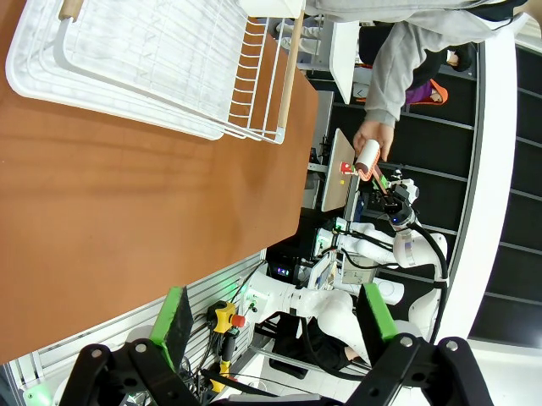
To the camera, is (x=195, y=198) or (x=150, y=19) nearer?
(x=150, y=19)

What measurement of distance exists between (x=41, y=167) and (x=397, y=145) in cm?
390.5

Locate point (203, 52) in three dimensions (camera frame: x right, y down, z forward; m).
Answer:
(-0.115, -0.265, 0.472)

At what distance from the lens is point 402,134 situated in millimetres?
3575

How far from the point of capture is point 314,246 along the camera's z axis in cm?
204.5

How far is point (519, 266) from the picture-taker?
301.7 centimetres

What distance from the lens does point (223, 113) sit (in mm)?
578

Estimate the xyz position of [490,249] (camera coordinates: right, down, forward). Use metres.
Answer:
(2.735, 0.517, 3.109)

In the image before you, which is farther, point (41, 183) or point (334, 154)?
point (334, 154)

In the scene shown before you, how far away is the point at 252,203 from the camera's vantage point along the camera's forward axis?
2.642 ft

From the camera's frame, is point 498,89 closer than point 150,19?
No

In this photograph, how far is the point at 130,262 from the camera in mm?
423

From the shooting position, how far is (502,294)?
123.20 inches

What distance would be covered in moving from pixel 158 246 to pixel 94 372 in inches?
16.63

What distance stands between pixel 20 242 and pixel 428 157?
13.083ft

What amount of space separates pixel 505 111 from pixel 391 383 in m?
4.173

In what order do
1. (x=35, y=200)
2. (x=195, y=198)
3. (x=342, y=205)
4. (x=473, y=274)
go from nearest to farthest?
(x=35, y=200) → (x=195, y=198) → (x=342, y=205) → (x=473, y=274)

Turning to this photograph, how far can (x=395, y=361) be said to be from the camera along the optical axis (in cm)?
9.5

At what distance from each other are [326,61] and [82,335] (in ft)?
4.156

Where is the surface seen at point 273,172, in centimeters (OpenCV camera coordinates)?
(0.9, -10.2, 90.3)

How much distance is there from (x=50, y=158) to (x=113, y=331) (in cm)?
36.8

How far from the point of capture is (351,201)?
2877mm

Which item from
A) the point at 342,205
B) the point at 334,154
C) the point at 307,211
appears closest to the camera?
the point at 334,154
